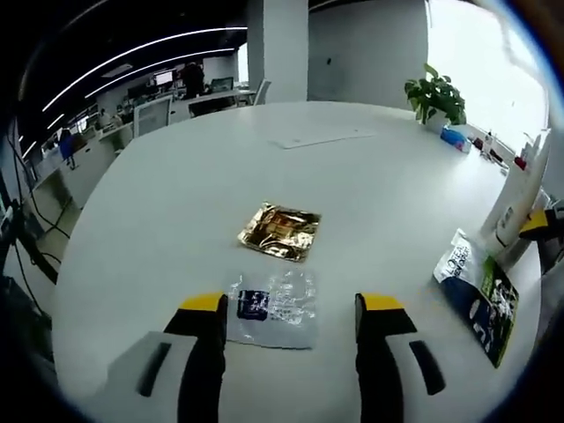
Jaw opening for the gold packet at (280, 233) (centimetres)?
6.4 centimetres, roughly.
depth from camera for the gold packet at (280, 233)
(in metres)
Somewhere near 0.173 metres.
